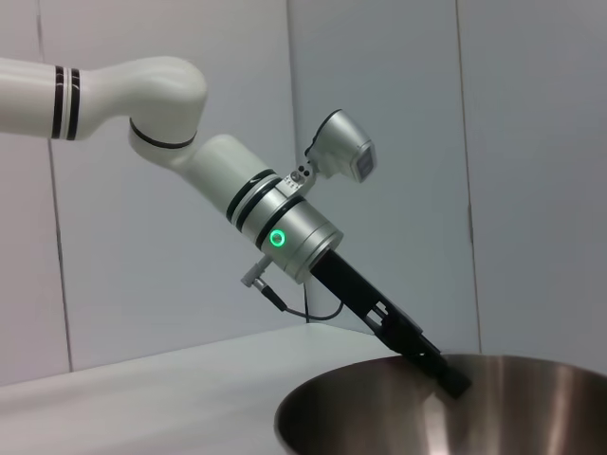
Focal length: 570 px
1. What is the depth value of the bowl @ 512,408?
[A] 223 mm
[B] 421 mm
B
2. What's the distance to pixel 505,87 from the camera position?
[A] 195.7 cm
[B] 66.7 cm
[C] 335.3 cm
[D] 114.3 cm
B
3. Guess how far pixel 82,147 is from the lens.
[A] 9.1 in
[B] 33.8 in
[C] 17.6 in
B
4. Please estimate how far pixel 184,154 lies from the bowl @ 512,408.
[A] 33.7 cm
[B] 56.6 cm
A
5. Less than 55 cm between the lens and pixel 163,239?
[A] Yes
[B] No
B
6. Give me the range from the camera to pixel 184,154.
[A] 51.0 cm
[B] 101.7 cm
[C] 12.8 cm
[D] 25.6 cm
A
